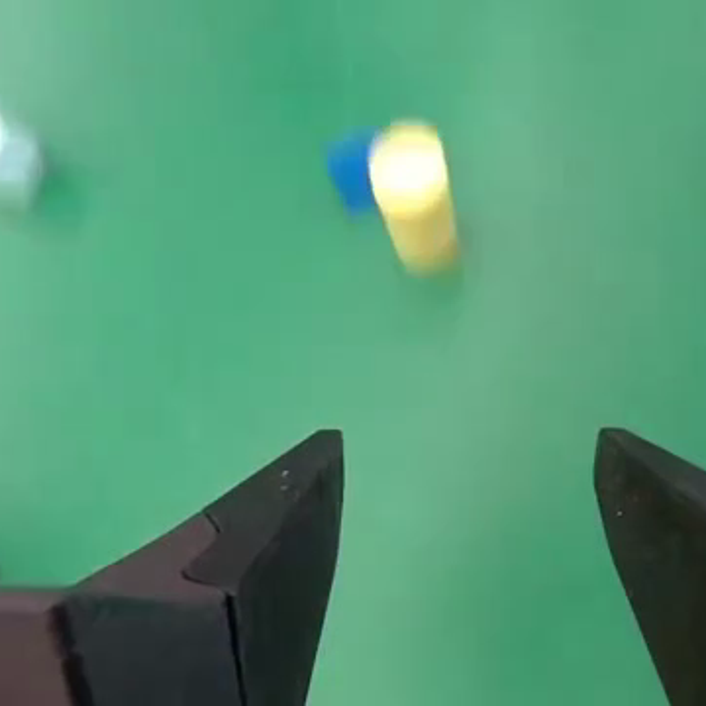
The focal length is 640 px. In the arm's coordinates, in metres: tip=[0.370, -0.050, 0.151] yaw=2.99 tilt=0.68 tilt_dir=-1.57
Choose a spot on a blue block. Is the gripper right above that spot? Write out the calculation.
Blue block: at (350, 167)
Where the gripper would land: (485, 527)
Gap right in the picture ~ -0.054 m
Gap up in the picture ~ 0.158 m
Picture right, in the arm's axes = (cos(yaw), sin(yaw)) = (cos(2.99), sin(2.99)) = (-0.989, 0.151)
Picture up, in the arm's axes = (-sin(yaw), cos(yaw)) = (-0.151, -0.989)
Move = gap right * picture right + gap up * picture up = -0.054 * (-0.989, 0.151) + 0.158 * (-0.151, -0.989) = (0.030, -0.164) m
New position = tip + move = (0.370, -0.050) + (0.030, -0.164) = (0.400, -0.214) m
Distance to move = sqrt(0.030**2 + (-0.164)**2) = 0.167 m
Lined up (within 0.02 m)? 0.167 >= 0.02, so no
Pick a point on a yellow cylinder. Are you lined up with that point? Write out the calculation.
Yellow cylinder: at (414, 193)
Where the gripper would land: (485, 527)
Gap right in the picture ~ -0.019 m
Gap up in the picture ~ 0.113 m
Picture right, in the arm's axes = (cos(yaw), sin(yaw)) = (cos(2.99), sin(2.99)) = (-0.989, 0.151)
Picture up, in the arm's axes = (-sin(yaw), cos(yaw)) = (-0.151, -0.989)
Move = gap right * picture right + gap up * picture up = -0.019 * (-0.989, 0.151) + 0.113 * (-0.151, -0.989) = (0.002, -0.115) m
New position = tip + move = (0.370, -0.050) + (0.002, -0.115) = (0.372, -0.165) m
Distance to move = sqrt(0.002**2 + (-0.115)**2) = 0.115 m
Lined up (within 0.02 m)? 0.115 >= 0.02, so no
